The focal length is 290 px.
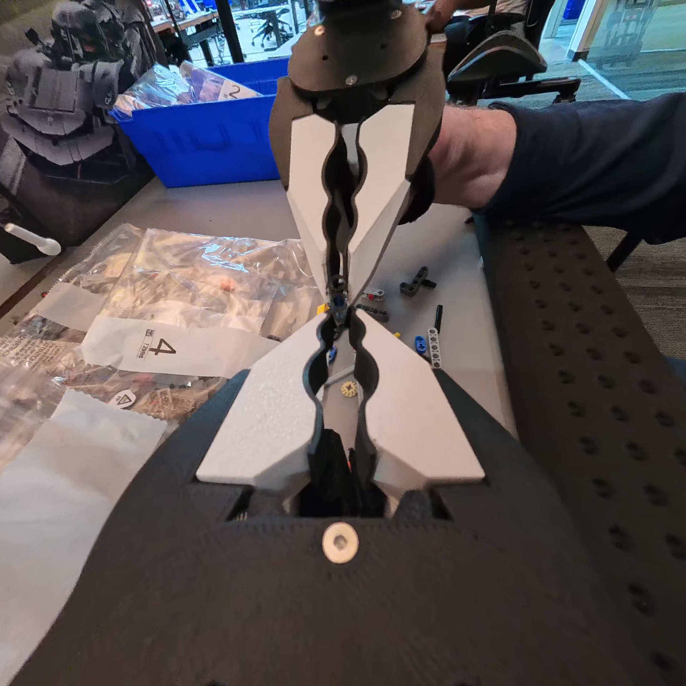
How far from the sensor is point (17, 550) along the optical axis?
82 millimetres

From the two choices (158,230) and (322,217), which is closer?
(322,217)

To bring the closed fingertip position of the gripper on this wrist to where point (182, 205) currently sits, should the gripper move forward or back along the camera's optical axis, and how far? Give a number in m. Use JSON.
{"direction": "forward", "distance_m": 0.273}

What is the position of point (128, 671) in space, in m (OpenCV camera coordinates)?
(-0.028, 0.042, 0.037)

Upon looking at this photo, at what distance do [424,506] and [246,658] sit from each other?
0.04 metres

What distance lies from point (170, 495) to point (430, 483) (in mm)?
55

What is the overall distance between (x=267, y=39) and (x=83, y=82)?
548.6 cm

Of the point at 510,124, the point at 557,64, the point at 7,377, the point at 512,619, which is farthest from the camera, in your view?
the point at 557,64

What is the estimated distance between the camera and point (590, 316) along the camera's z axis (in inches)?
8.43

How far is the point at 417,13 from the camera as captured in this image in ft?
0.47

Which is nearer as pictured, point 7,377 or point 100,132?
point 7,377

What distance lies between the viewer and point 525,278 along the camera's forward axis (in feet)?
0.79

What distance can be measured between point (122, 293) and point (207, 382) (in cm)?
11.8

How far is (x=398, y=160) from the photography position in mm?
133

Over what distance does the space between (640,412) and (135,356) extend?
331mm

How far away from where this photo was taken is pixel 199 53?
10.132 ft

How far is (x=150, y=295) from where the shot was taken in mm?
248

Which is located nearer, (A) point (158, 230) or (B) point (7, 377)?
(B) point (7, 377)

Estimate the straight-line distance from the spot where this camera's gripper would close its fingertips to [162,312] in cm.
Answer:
17.4

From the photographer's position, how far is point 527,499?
5.9 centimetres

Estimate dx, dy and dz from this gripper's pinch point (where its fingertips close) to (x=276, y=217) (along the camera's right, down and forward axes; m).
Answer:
(-0.088, -0.150, 0.228)

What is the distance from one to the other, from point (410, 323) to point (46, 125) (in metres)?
0.49

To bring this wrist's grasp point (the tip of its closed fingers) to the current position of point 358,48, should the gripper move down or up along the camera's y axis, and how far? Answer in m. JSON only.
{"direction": "up", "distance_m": 0.135}

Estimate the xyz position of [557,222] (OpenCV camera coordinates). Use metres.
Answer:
(0.210, -0.118, 0.282)

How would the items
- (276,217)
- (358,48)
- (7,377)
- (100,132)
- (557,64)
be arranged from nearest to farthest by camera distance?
(7,377), (358,48), (276,217), (100,132), (557,64)

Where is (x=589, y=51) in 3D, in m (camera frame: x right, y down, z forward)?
(2.457, -2.905, 2.866)

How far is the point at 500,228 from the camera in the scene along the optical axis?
0.28 m
